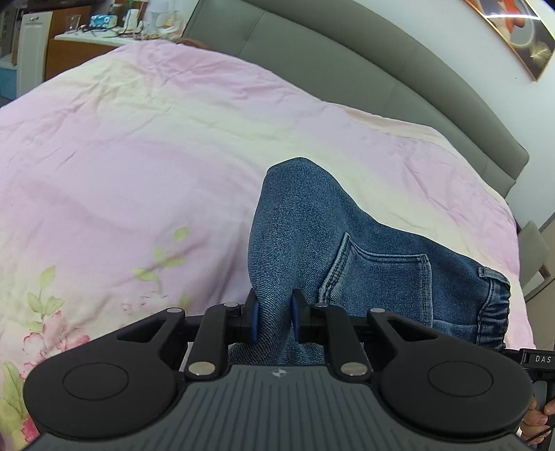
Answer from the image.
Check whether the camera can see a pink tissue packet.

no

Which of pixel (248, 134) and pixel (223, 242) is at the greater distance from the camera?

pixel (248, 134)

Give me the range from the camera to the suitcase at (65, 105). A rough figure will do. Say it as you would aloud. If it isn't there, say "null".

null

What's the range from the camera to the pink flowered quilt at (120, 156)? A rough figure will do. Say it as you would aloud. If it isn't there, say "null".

two hundred sixty-two millimetres

